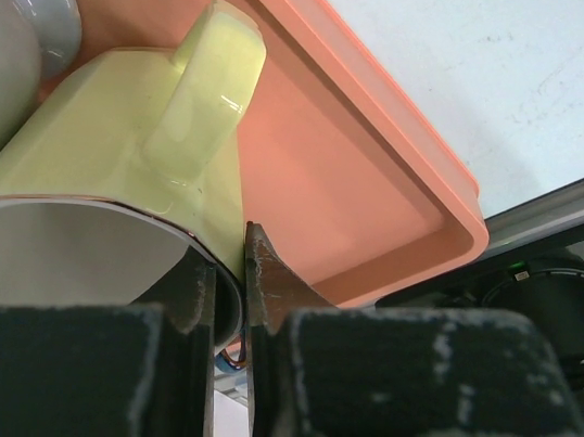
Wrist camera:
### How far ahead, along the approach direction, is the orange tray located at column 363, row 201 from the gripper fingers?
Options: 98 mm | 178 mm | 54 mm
54 mm

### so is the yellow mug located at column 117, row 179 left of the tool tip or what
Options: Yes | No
Yes

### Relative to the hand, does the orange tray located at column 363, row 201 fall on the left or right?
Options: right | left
right

